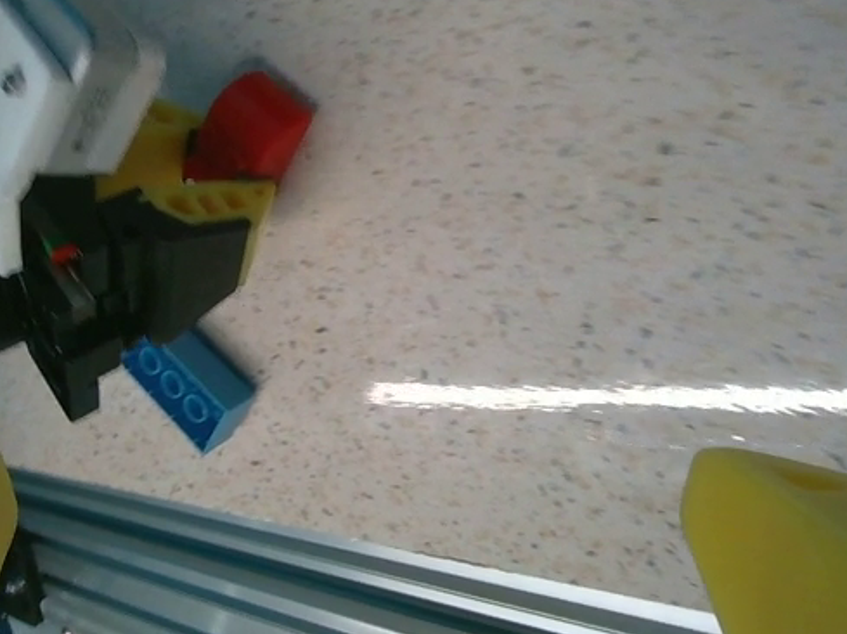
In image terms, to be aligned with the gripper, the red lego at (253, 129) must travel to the right.
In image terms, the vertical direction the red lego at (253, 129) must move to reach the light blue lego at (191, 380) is down.
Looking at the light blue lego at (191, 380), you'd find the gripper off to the right in this shot.
